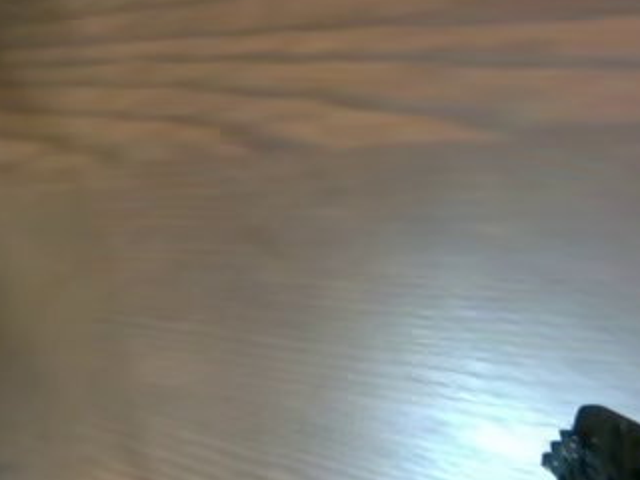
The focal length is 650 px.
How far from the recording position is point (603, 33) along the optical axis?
0.21 m

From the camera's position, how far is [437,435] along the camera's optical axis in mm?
250

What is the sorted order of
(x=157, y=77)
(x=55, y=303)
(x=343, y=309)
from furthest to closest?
(x=55, y=303) → (x=157, y=77) → (x=343, y=309)

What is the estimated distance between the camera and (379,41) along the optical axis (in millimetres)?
236

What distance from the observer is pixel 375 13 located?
0.23 metres

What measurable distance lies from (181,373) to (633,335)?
0.610ft

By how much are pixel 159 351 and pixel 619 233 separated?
0.20 m

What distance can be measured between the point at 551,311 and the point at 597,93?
70mm

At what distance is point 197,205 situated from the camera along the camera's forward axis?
0.28 meters

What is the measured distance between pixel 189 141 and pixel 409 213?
0.333 ft

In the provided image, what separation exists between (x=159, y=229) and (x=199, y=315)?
0.144ft

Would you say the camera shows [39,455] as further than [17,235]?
Yes

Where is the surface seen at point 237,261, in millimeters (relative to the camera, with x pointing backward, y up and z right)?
(-278, -9, -36)

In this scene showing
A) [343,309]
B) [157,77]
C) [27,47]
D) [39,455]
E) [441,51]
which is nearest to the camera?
[441,51]

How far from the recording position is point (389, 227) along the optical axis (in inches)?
9.66

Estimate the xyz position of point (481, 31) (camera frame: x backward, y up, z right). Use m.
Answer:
(-0.221, 0.067, 0.051)

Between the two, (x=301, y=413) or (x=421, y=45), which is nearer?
(x=421, y=45)

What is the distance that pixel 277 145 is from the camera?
260 mm

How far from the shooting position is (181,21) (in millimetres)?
271

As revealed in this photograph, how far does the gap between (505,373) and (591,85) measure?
9.8 cm

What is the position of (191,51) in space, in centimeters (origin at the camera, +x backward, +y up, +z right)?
(-27.1, 8.0, -5.5)

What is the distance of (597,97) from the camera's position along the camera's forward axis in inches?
8.28

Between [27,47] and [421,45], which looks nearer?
[421,45]
